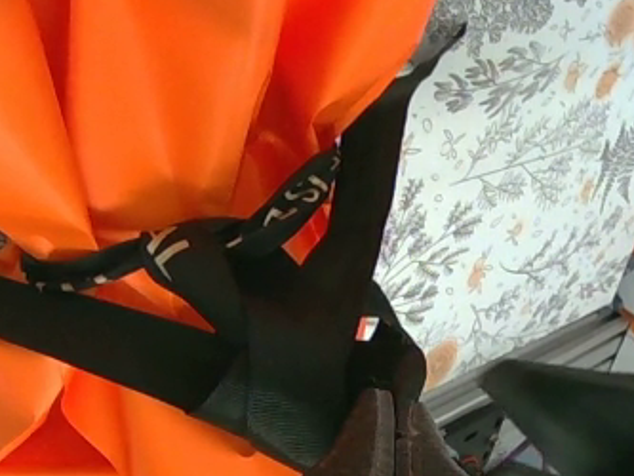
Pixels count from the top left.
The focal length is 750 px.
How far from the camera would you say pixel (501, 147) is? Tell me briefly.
About 41.9 centimeters from the camera.
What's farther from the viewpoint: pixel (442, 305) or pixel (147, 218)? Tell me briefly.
Farther: pixel (442, 305)
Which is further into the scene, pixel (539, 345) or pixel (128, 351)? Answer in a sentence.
Pixel (539, 345) sits farther back.
